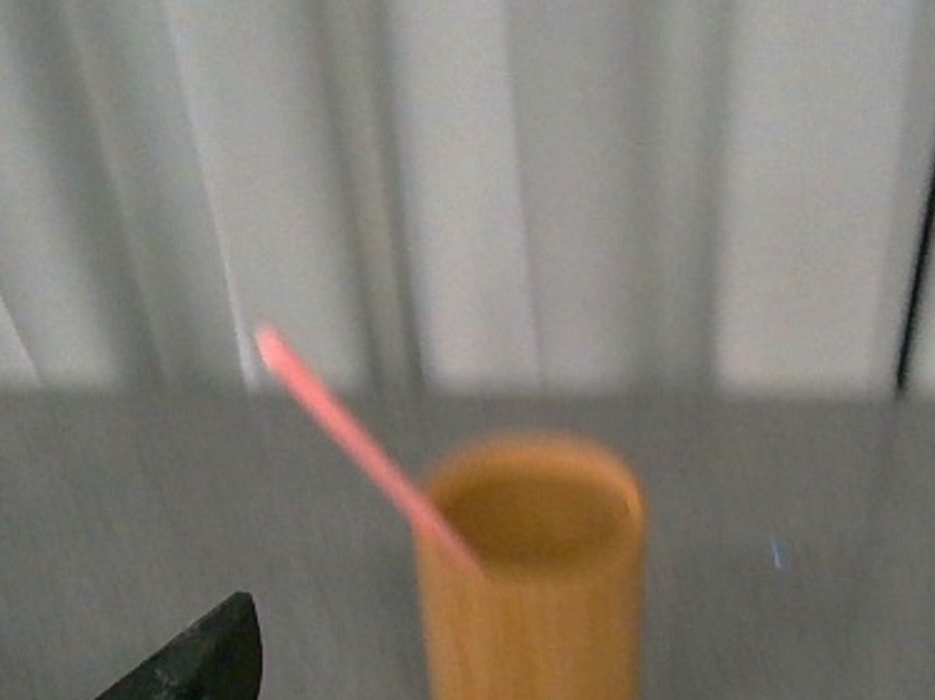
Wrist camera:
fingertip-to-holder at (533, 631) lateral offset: Left 2.1 cm.
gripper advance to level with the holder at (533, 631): 16.1 cm.
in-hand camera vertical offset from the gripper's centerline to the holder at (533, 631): Down 15.1 cm.
